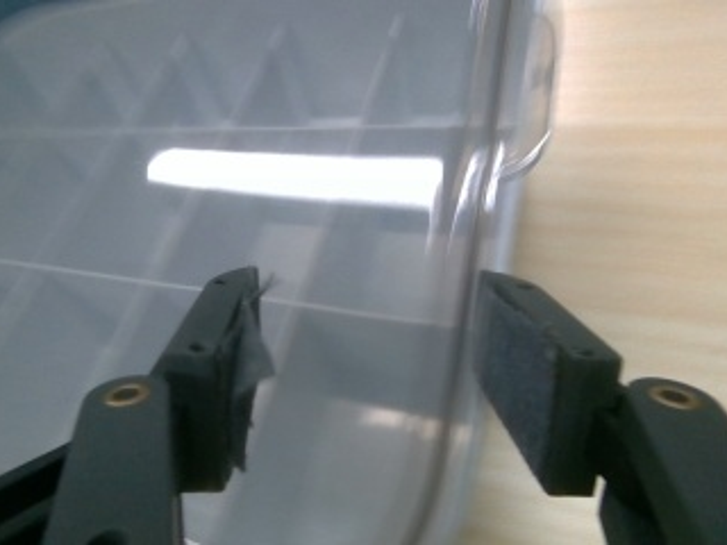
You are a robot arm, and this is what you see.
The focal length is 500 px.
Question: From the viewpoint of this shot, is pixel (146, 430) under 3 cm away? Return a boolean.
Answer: False

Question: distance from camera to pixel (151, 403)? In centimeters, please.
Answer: 6.5 cm

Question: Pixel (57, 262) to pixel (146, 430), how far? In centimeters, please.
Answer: 19.2 cm

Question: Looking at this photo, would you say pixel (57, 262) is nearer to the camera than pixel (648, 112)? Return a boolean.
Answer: True

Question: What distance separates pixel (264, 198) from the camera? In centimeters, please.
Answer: 20.6 cm

